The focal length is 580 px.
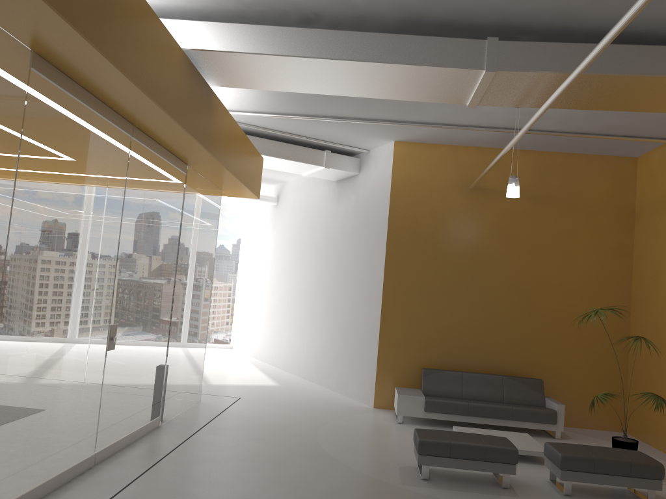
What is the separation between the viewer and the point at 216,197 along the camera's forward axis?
8.85 meters

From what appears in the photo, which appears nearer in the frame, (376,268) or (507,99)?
(507,99)

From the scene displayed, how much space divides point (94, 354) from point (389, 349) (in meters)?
5.36

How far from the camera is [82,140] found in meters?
4.75

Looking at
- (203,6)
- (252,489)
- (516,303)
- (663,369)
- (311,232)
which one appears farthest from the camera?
(311,232)

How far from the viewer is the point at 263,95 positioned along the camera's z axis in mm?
8127

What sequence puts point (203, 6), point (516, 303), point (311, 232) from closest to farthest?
point (203, 6) < point (516, 303) < point (311, 232)

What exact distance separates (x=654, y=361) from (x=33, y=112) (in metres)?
8.56

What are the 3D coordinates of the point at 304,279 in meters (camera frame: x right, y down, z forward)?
(-0.62, 0.65, 12.61)

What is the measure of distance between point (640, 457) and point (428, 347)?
4.02m

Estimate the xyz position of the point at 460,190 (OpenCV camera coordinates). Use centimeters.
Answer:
(215, -99, 972)

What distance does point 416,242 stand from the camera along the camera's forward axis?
9687 mm

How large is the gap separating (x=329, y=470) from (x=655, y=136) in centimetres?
667

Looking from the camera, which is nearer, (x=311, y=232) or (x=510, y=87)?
(x=510, y=87)

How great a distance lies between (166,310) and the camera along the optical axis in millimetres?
7048

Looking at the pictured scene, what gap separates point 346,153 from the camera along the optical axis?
1100cm

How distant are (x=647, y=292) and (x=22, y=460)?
336 inches

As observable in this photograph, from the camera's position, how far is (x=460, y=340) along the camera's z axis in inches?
374

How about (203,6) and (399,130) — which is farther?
(399,130)

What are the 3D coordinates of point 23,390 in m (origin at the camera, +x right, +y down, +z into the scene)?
(-2.25, 1.02, 4.19)

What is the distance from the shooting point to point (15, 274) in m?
4.00

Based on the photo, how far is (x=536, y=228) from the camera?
31.4ft

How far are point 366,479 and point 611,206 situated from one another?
6461 millimetres
